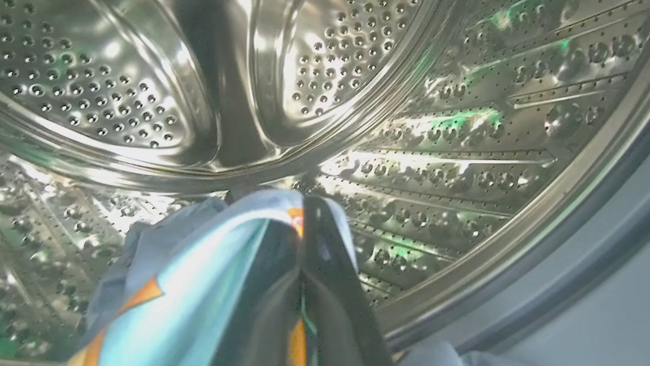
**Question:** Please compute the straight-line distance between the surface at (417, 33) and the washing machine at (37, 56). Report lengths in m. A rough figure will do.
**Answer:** 0.37 m

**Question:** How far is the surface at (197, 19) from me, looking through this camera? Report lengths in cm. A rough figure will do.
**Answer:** 34 cm

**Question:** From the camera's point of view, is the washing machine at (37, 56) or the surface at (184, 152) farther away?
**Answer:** the surface at (184, 152)

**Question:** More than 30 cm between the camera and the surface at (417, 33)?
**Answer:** yes

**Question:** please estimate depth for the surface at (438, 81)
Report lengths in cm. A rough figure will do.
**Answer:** 41 cm

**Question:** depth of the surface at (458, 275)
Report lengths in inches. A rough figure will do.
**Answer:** 8 in

